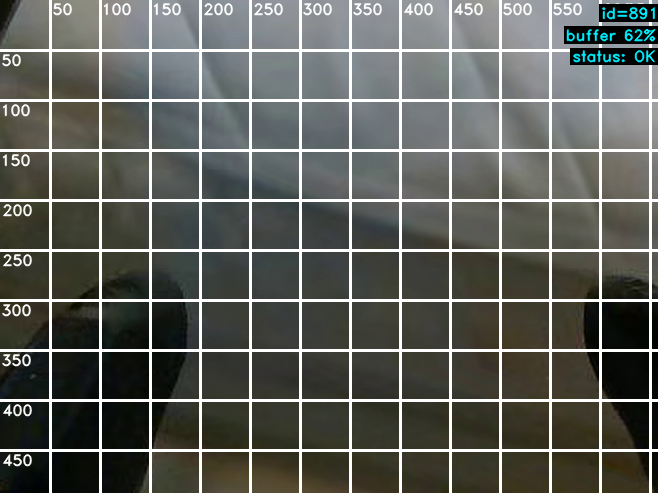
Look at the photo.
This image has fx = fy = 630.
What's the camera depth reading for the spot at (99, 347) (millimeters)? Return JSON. {"estimate_mm": 71}
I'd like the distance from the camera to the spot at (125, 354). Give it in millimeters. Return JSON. {"estimate_mm": 75}
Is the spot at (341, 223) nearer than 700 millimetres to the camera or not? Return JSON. {"estimate": true}
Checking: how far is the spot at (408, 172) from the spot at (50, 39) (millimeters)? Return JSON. {"estimate_mm": 166}
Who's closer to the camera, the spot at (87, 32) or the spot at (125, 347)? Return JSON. {"estimate": "spot at (125, 347)"}
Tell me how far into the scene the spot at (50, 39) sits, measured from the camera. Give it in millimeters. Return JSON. {"estimate_mm": 274}
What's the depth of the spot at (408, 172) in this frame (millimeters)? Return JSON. {"estimate_mm": 266}
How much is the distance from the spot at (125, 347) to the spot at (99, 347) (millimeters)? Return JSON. {"estimate_mm": 5}
